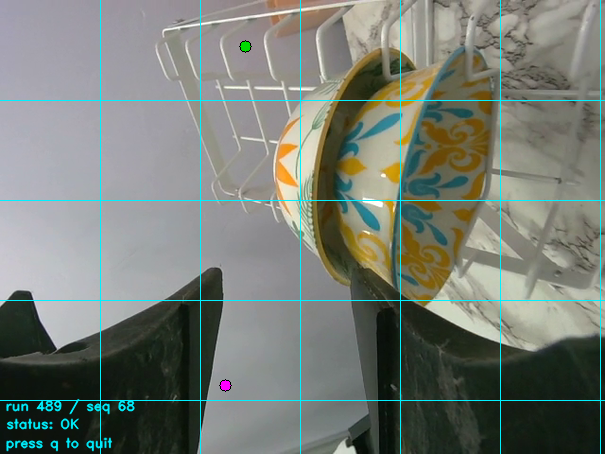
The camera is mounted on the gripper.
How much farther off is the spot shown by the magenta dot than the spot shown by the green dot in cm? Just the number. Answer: 14.2
